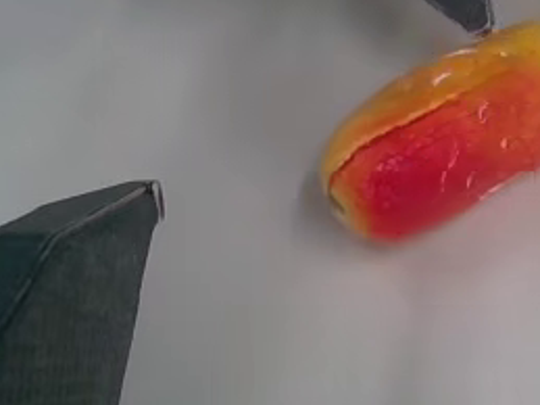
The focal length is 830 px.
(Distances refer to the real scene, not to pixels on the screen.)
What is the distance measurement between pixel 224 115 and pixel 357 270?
74mm

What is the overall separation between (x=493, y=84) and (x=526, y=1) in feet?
0.305

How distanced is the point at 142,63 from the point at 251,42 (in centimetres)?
4.0

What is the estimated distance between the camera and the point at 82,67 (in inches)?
12.11

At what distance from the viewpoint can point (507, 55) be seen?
23.6 centimetres

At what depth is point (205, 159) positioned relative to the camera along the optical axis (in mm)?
278

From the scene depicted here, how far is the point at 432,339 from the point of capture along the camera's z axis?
23.9 centimetres

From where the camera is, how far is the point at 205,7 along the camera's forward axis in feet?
1.041

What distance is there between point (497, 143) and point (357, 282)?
6.0 centimetres

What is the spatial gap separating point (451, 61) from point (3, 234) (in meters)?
0.182

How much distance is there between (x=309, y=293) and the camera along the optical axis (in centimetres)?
25.0

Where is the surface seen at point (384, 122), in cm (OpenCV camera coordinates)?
(3.2, -2.3, 22.9)

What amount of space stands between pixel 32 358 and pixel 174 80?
0.769 feet

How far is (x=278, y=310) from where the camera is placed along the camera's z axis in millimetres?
248

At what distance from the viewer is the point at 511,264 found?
250 mm

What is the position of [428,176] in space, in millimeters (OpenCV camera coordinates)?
(44, -8, 227)

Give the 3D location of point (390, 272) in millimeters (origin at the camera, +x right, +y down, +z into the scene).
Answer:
(37, 21, 251)

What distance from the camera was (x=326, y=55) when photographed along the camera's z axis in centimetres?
29.7
